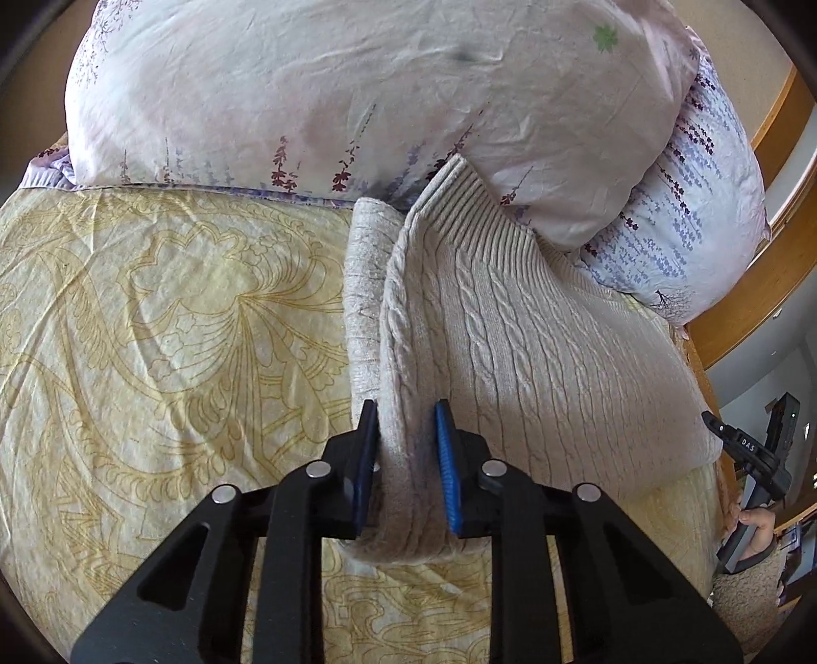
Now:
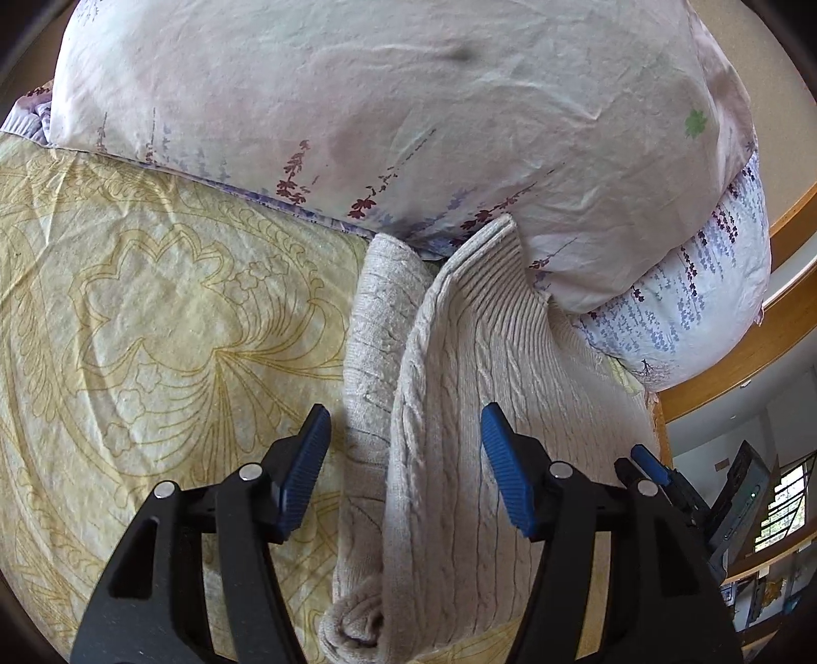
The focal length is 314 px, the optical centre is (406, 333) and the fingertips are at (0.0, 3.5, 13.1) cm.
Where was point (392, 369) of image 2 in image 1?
[381, 290]
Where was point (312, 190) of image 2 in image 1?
[299, 174]
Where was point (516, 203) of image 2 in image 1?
[464, 147]
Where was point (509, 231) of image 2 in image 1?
[462, 167]
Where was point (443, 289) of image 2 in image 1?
[413, 225]
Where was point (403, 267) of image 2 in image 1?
[380, 217]
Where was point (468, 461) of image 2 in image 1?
[458, 358]
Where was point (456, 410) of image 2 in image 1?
[441, 318]
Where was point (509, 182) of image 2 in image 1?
[450, 130]
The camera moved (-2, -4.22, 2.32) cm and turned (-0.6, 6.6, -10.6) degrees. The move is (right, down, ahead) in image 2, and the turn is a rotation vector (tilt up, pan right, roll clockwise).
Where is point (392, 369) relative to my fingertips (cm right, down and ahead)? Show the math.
In image 1: (381, 290)
Lens distortion: small
Without the rotation = (381, 290) rotated by (0.6, -6.6, 10.6) degrees = (353, 279)
Parallax in y = 279 − 369 = -90 px
Pixels from centre = 279 − 333 = -54 px
Depth = (focal length × move down − pixels from centre × move ahead) ÷ parallax = (314 × (-4.22) − (-54) × 2.32) ÷ (-90) = (-1325.08 − (-125.28)) ÷ (-90) = -1199.8 ÷ (-90) = 13.3 cm
Right of the camera = (x − centre x) × depth ÷ focal length = (392 − 406) × 13.3 ÷ 314 = -0.6 cm
Down from the camera = (y − centre y) × depth ÷ focal length = (369 − 333) × 13.3 ÷ 314 = 1.5 cm
Offset = (right, down, depth) − fingertips = (-0.6, 1.5, 13.3) − (0.0, 3.5, 13.1) = (-0.6, -2.0, 0.2) cm
Between the fingers? no
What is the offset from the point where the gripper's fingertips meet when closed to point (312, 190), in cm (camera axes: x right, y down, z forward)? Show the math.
In image 1: (299, 174)
Lens distortion: too large to triangulate
Estimated depth ≈ 13.3 cm
Right of the camera ≈ -4.5 cm
Down from the camera ≈ -6.8 cm
Offset = (right, down, depth) − fingertips = (-4.5, -6.8, 13.3) − (0.0, 3.5, 13.1) = (-4.5, -10.3, 0.2) cm
Between the fingers? no
